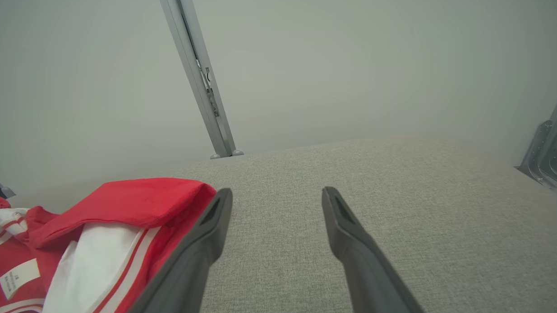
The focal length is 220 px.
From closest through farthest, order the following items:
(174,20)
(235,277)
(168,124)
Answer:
(235,277) → (174,20) → (168,124)

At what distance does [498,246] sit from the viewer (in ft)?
0.64

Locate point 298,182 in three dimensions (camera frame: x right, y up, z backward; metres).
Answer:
(0.029, -0.038, -0.322)

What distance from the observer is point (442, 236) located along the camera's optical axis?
21.3 cm

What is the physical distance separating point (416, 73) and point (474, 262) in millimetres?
564

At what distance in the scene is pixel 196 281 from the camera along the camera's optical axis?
0.06m

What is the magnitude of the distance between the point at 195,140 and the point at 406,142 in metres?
0.60

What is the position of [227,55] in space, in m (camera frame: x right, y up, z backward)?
(-0.137, 0.269, -0.613)

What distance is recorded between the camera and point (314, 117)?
68.7cm

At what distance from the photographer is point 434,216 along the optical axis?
236 millimetres

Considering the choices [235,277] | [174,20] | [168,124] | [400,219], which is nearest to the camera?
[235,277]

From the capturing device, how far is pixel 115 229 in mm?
197

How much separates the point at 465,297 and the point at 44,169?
1234mm

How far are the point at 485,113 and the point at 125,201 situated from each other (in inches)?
35.13

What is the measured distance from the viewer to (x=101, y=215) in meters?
0.20

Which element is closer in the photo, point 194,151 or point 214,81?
point 214,81

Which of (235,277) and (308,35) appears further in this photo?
(308,35)

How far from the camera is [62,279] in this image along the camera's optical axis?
16.4 cm

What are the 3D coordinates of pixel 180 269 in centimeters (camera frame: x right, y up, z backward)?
(-2.9, -3.3, -6.2)

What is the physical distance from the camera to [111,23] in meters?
0.57

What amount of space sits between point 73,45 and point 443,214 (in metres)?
0.90

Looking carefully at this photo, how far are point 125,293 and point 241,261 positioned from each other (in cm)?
9.9

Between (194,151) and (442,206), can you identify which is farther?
(194,151)
